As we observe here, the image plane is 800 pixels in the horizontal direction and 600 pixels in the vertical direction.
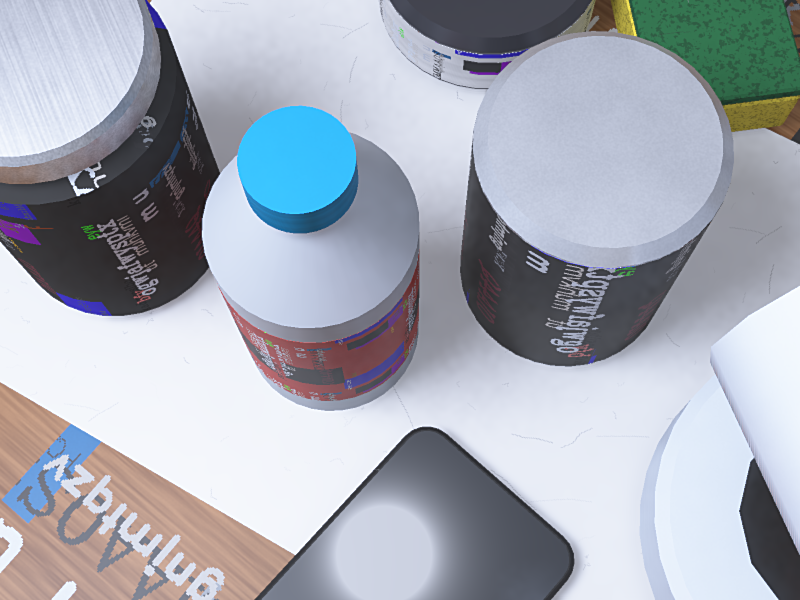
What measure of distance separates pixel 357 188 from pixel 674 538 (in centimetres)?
15.3

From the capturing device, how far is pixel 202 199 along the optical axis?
1.312 ft

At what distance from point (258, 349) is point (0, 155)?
0.329 ft

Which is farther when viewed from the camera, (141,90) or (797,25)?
(797,25)

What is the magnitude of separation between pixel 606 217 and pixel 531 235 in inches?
0.83

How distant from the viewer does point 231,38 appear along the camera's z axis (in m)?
0.474

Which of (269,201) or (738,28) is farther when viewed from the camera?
(738,28)

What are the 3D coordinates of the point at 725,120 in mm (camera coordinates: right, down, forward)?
(93, -51, 340)

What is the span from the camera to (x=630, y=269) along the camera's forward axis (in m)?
0.331

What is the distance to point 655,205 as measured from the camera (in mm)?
329

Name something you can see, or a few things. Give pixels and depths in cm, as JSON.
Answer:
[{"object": "bottle", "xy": [317, 258], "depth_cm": 31.7}]

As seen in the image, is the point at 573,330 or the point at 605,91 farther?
the point at 573,330

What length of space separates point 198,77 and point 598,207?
0.664 feet

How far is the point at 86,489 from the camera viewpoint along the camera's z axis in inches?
16.42

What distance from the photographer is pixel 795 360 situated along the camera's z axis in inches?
10.97

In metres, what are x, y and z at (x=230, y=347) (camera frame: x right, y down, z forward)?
(-0.061, 0.017, 0.433)

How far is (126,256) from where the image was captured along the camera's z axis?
0.383m

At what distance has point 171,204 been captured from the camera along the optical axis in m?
0.376
